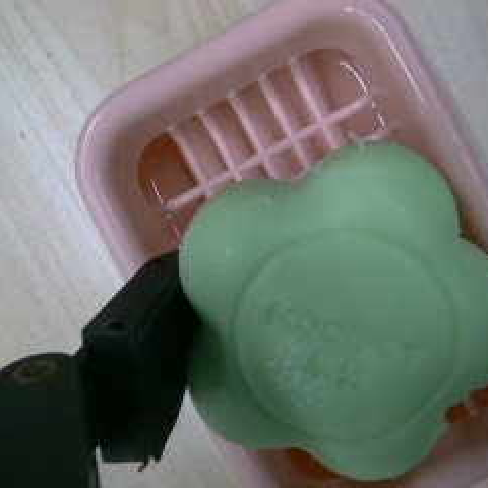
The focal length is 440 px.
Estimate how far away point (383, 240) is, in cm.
6.7
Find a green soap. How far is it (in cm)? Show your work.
Location: (354, 303)
Endpoints: (249, 181), (422, 457)
Size in the image = sqrt((422 - 249)^2 + (457 - 181)^2) = 326 px
Real size: about 5.4 cm
Depth = focal length * real size / size in the image = 440 * 5.4 / 326 = 7.3 cm
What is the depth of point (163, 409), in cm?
7.4
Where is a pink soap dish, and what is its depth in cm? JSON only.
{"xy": [173, 116], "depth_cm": 10.6}
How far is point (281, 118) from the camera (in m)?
0.12
